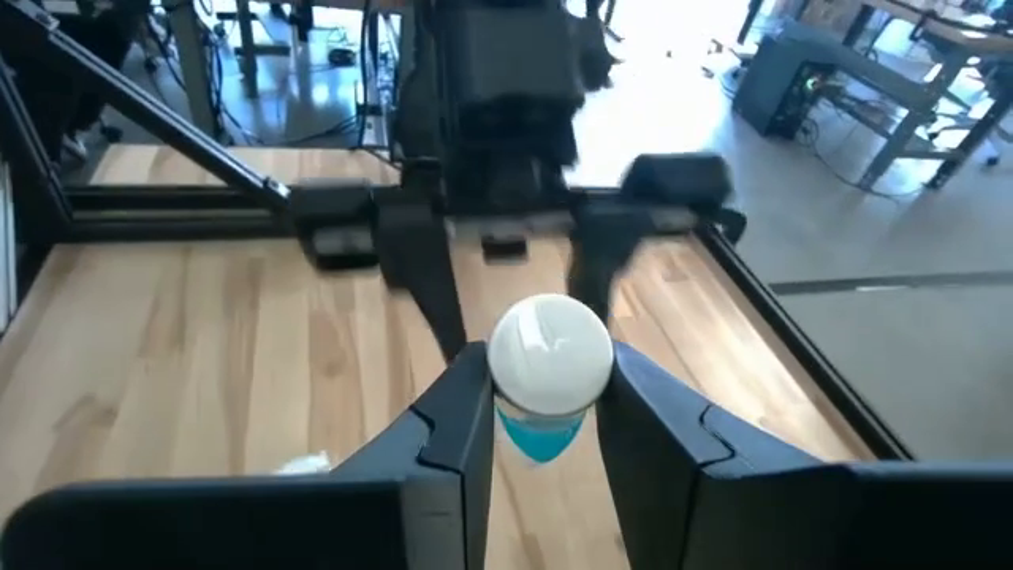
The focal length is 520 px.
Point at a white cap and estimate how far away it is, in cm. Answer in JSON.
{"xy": [550, 341], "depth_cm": 9.3}
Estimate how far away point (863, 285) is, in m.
2.143
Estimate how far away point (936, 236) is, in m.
2.543
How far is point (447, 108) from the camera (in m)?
0.192
